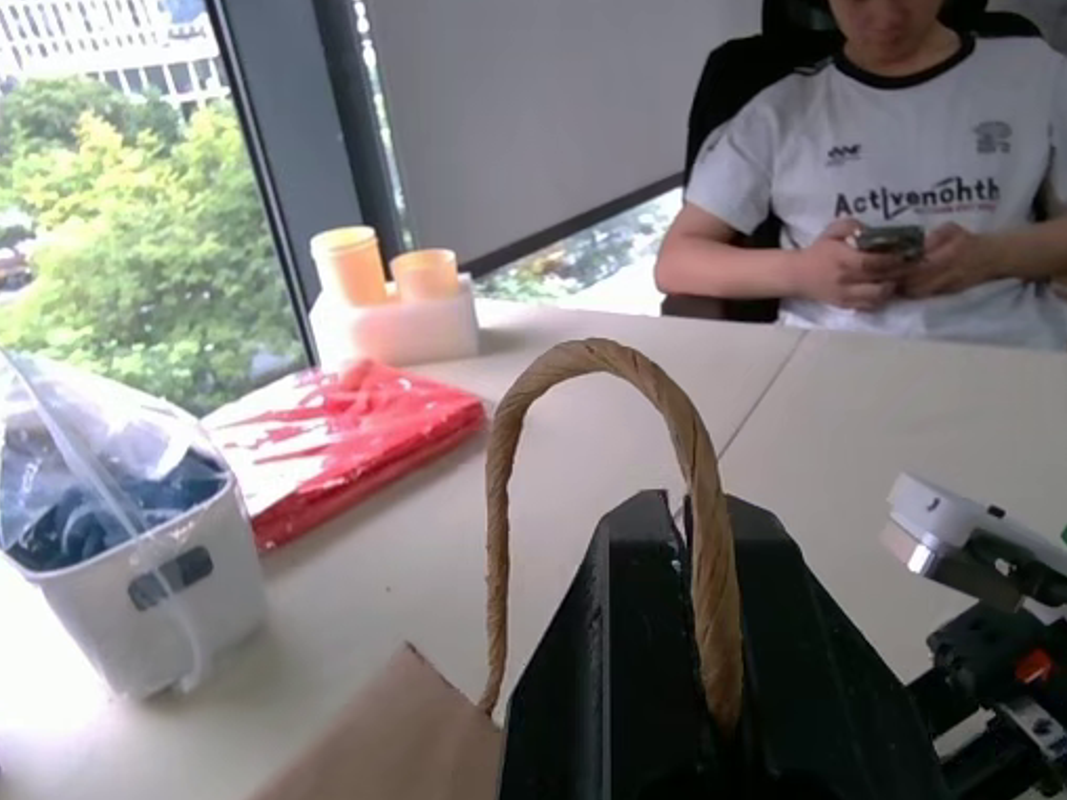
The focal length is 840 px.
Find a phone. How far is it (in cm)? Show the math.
Pixel: (902, 242)
Endpoints: (855, 244), (923, 244)
Apparent size = 923 - 855 = 68 px
Physical size: about 7.2 cm
Distance from the camera = focal length * physical size / apparent size = 840 * 7.2 / 68 = 88.9 cm
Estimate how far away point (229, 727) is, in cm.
38.5
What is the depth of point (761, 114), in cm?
108.6
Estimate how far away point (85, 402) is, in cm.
41.8
